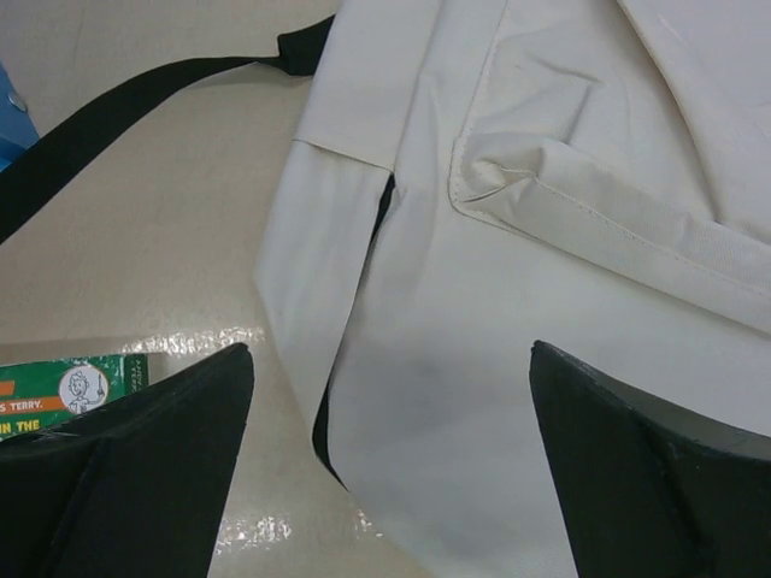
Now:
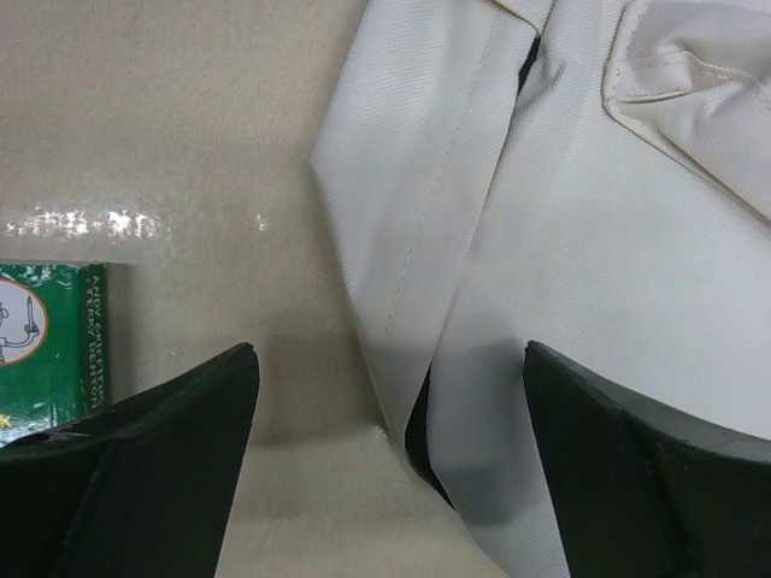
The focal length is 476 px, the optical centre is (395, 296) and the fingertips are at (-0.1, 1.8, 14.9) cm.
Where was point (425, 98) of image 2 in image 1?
[319, 229]
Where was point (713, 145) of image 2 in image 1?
[527, 218]
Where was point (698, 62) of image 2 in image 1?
[501, 169]
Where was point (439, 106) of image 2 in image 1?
[328, 233]
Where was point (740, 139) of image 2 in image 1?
[543, 211]
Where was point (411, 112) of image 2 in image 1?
[311, 241]
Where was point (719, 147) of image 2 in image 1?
[532, 219]
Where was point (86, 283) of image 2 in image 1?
[130, 364]
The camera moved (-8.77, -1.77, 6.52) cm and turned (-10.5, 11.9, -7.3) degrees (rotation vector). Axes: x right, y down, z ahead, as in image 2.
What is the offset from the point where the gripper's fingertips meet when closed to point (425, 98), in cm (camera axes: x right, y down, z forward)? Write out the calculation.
Match in image 1: (319, 229)
Lens distortion: small
Without the rotation = (319, 229) rotated by (10.5, -11.9, 7.3) degrees = (223, 113)
Disparity in x = 223 − 425 = -202 px
Pixels from centre = 223 − 395 = -172 px
Depth = (focal length × move right − pixels from centre × move ahead) / disparity = (476 × (-8.77) − (-172) × 6.52) / (-202) = (-4174.52 − (-1121.44)) / (-202) = -3053.08 / (-202) = 15.1 cm
Right of the camera = (x − centre x) × depth / focal length = (425 − 395) × 15.1 / 476 = 1.0 cm
Down from the camera = (y − centre y) × depth / focal length = (98 − 296) × 15.1 / 476 = -6.3 cm
Offset = (right, down, depth) − fingertips = (1.0, -6.3, 15.1) − (-0.1, 1.8, 14.9) = (1.1, -8.1, 0.2) cm
Between the fingers? no
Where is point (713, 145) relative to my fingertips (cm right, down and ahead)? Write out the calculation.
Match in image 1: (527, 218)
Lens distortion: small
Without the rotation = (527, 218) rotated by (10.5, -11.9, 7.3) degrees = (443, 141)
Disparity in x = 443 − 713 = -270 px
Pixels from centre = 443 − 395 = 48 px
Depth = (focal length × move right − pixels from centre × move ahead) / disparity = (476 × (-8.77) − 48 × 6.52) / (-270) = (-4174.52 − 312.96) / (-270) = -4487.48 / (-270) = 16.6 cm
Right of the camera ≈ 11.3 cm
Down from the camera ≈ -5.4 cm
Offset = (right, down, depth) − fingertips = (11.3, -5.4, 16.6) − (-0.1, 1.8, 14.9) = (11.4, -7.2, 1.7) cm
Between the fingers? no
